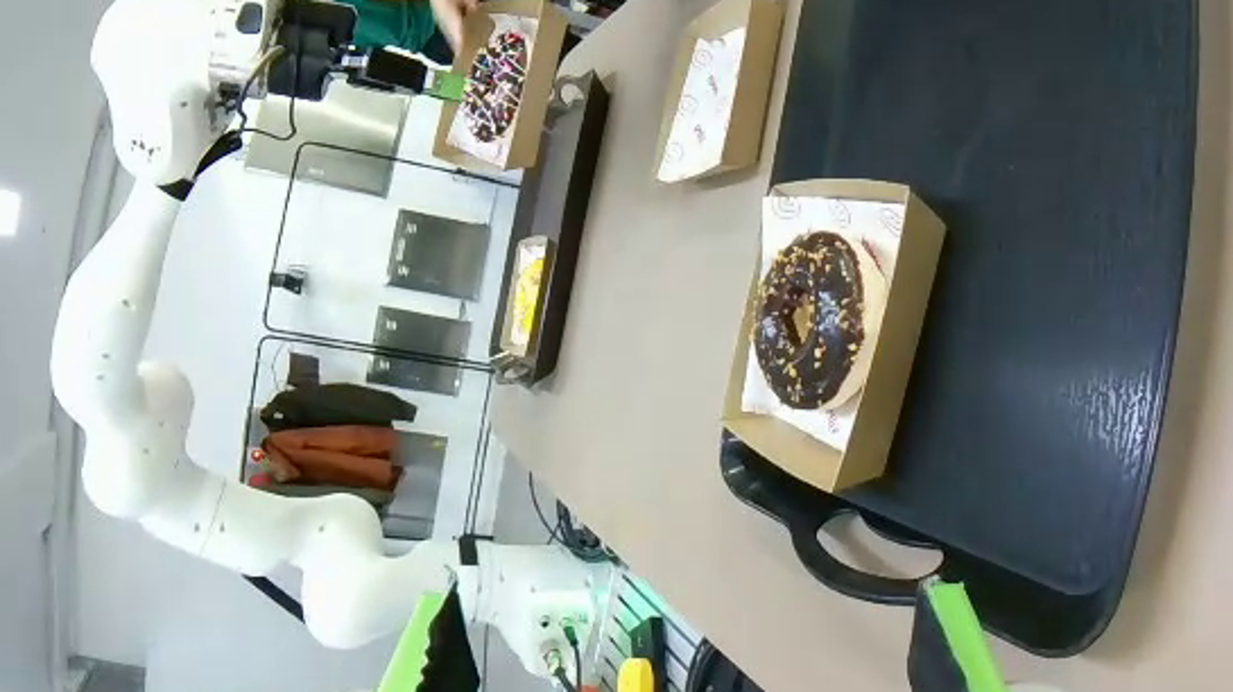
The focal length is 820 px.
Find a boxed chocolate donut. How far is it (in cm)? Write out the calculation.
Position in the image: (847, 252)
Opposite edges: (802, 477), (861, 182)
Size in the image = sqrt((861 - 802)**2 + (477 - 182)**2) = 301 px
True size ~ 14.9 cm
Depth = focal length * true size / size in the image = 820 * 14.9 / 301 = 40.6 cm
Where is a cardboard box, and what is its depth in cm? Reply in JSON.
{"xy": [829, 466], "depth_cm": 38.0}
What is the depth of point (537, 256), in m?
0.984
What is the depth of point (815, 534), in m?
0.399
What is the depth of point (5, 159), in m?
2.347
